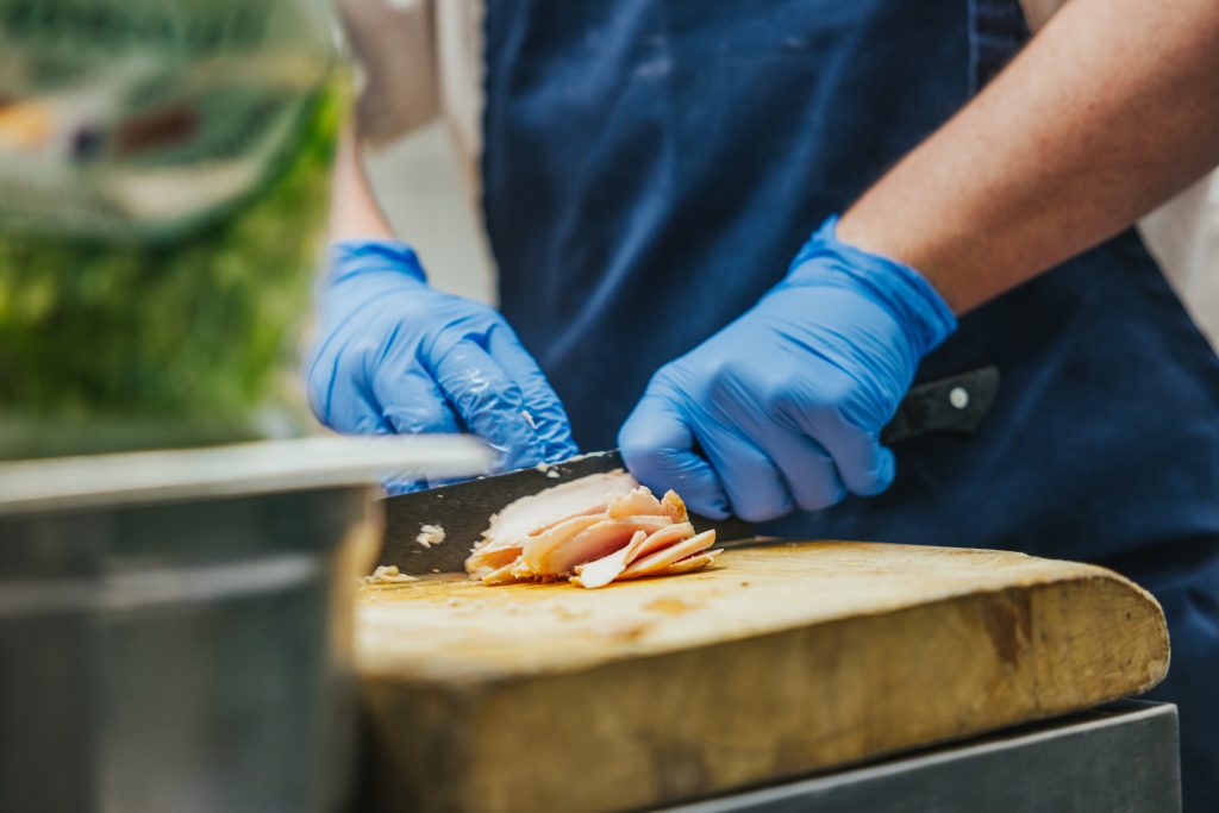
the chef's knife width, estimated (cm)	5.4
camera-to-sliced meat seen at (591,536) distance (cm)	84.0
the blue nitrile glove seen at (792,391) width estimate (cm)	11.5
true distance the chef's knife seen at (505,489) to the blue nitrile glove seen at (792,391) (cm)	15.2
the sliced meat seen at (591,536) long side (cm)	11.3
